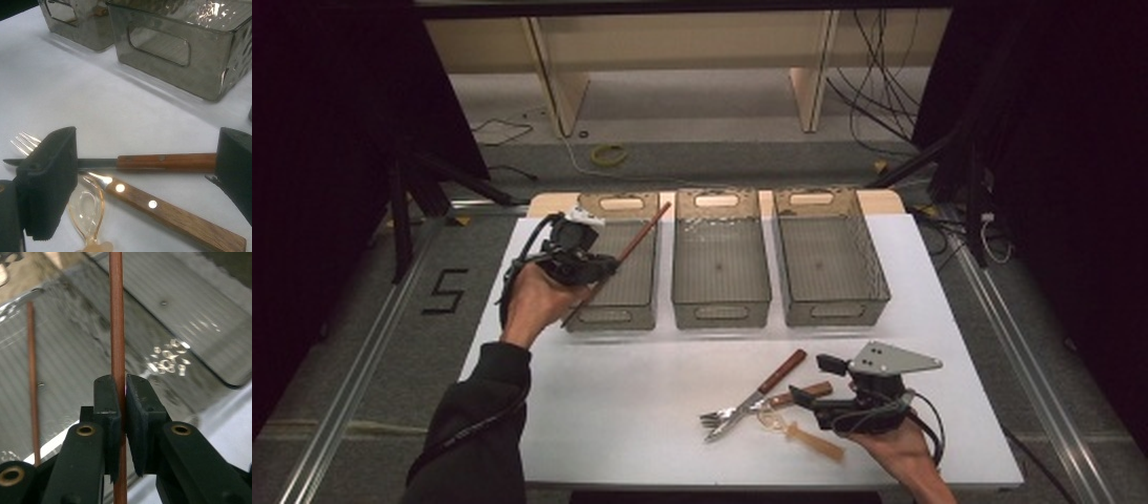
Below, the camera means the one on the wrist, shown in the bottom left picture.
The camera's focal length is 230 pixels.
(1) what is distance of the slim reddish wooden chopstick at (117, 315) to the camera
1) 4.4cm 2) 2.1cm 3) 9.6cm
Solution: 3)
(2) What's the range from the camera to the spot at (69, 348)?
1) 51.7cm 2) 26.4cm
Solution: 2)
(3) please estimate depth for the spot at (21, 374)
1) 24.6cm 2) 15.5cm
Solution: 1)
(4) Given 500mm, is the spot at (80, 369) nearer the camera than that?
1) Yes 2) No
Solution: 1)
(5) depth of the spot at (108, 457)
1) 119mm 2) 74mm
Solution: 2)
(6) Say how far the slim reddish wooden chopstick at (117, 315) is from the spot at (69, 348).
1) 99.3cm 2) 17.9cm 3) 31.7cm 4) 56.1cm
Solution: 2)
